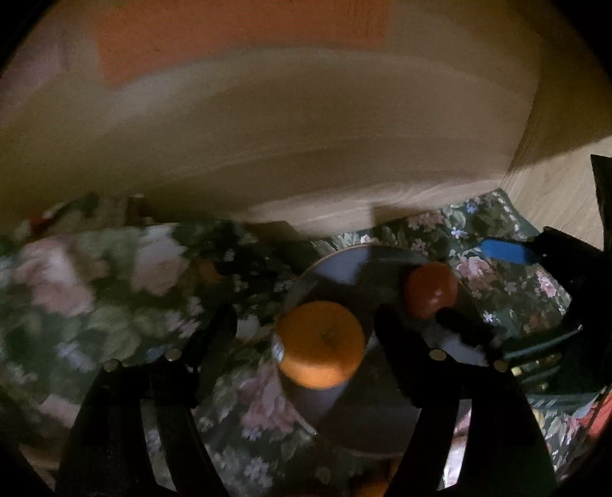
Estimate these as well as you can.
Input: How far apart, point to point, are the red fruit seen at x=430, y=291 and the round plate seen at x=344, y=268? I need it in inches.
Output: Estimated: 3.3in.
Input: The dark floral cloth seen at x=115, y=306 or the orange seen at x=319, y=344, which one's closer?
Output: I'd say the dark floral cloth.
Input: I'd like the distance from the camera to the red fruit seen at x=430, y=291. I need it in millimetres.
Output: Roughly 171mm.
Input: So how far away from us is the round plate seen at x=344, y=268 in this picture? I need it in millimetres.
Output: Roughly 219mm.
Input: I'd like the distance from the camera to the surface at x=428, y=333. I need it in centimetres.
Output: Roughly 18.5cm from the viewpoint.
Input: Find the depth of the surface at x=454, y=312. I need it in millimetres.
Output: Around 120mm.
